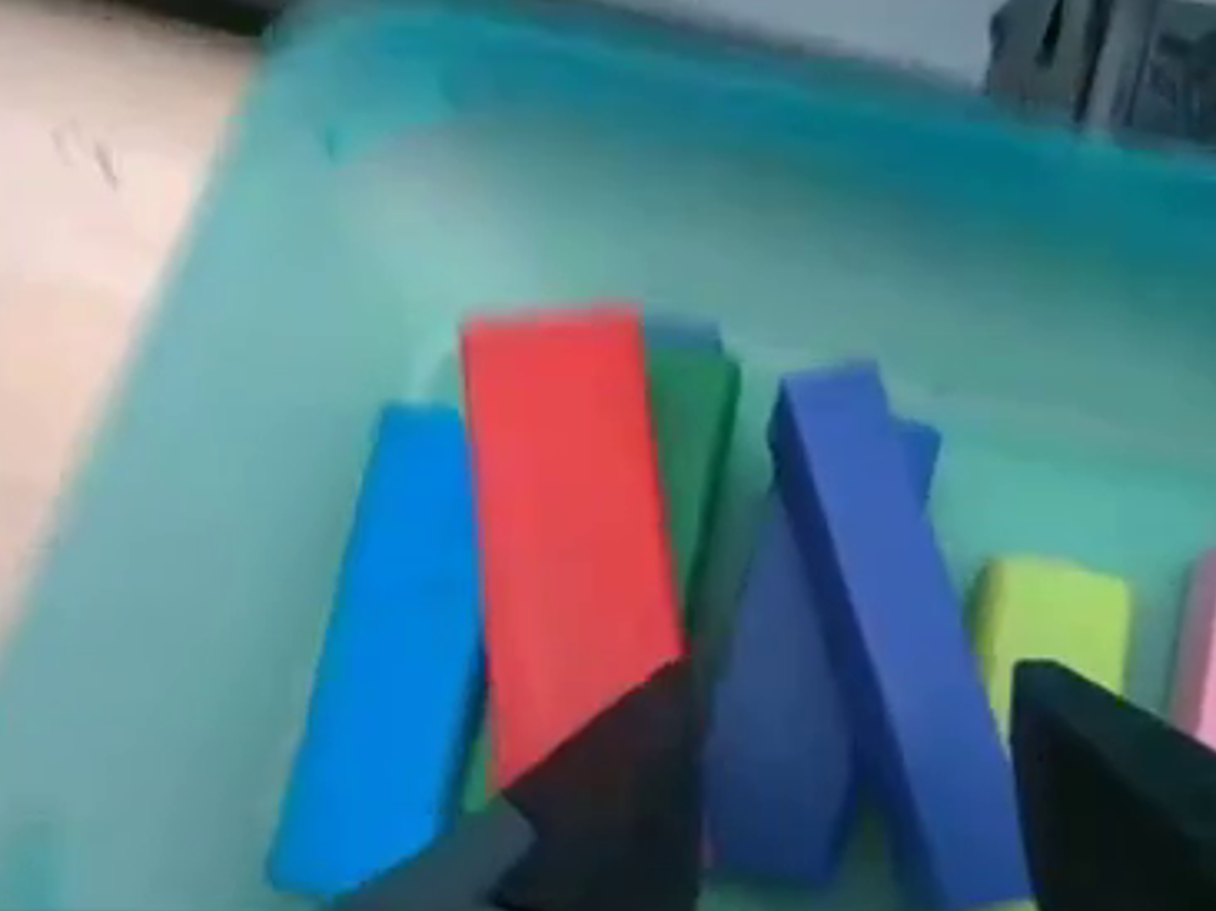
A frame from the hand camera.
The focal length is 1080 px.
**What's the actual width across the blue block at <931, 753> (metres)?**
0.018 metres.

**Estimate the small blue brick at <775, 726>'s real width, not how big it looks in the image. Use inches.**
0.7 inches.

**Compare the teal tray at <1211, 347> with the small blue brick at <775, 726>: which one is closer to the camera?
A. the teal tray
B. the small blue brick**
B. the small blue brick

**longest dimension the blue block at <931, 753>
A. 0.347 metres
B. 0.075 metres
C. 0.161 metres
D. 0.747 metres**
B. 0.075 metres

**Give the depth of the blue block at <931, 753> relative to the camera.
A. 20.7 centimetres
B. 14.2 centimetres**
B. 14.2 centimetres

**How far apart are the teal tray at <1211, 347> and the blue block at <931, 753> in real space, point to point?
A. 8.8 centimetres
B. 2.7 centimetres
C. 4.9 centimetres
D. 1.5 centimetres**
A. 8.8 centimetres

